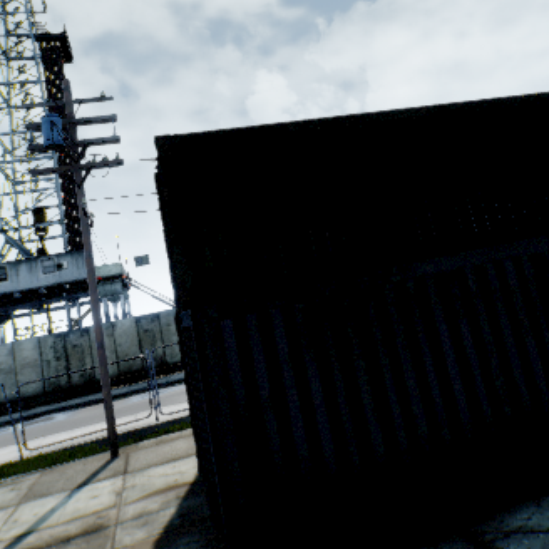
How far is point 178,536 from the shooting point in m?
8.30

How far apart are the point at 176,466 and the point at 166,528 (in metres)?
3.30

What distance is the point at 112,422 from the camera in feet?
46.1

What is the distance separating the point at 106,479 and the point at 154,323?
18777mm

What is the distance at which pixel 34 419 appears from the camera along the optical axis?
26.1m

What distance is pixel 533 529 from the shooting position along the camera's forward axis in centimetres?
622

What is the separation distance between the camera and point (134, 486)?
1122 cm

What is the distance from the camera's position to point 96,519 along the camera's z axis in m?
9.80

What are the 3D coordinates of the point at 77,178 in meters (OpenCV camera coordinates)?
(-5.23, -2.67, 14.19)

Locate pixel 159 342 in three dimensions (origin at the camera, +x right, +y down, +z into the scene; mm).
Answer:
(-6234, 3392, 30624)

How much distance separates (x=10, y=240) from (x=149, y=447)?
88.8 feet

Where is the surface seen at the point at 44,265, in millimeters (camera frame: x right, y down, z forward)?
(-13803, -863, 33010)

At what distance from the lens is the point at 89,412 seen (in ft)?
79.9

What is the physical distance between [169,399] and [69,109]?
12983 mm

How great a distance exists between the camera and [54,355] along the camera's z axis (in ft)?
96.6

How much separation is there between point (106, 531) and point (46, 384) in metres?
22.2

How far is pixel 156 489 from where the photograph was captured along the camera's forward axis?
10.7m

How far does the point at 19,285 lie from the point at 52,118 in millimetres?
21551
